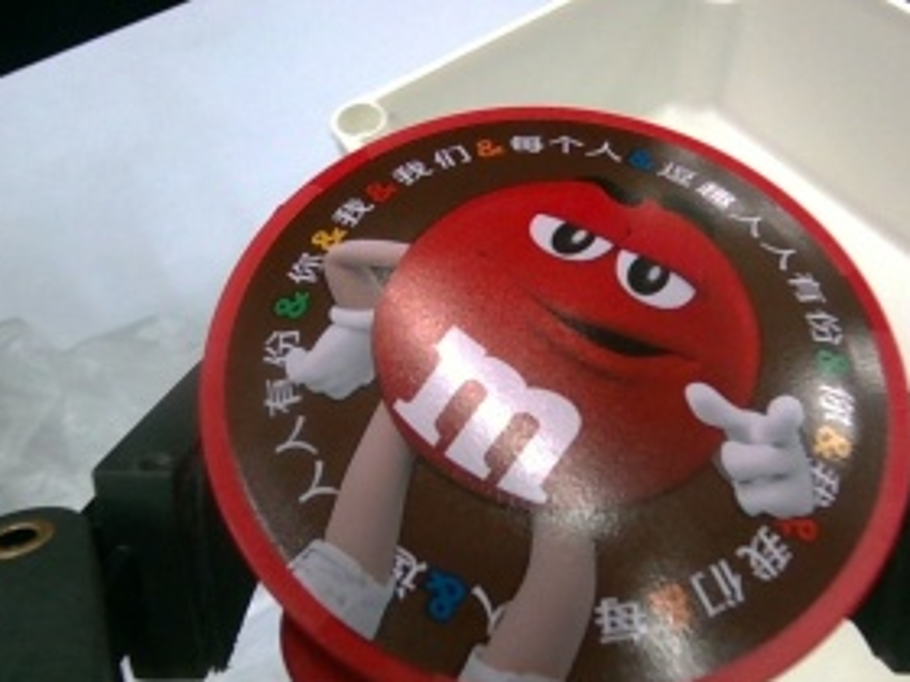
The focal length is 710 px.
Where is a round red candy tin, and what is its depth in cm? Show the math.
Pixel: (557, 436)
Edges: (221, 505), (890, 338)
Apparent size = √((890 - 221)² + (505 - 338)²) = 690 px
Actual size ≈ 7.0 cm
Distance from the camera = focal length · actual size / apparent size = 710 · 7.0 / 690 = 7.2 cm
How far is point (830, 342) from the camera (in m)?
0.076
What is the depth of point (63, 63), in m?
0.416
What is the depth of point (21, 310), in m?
0.321
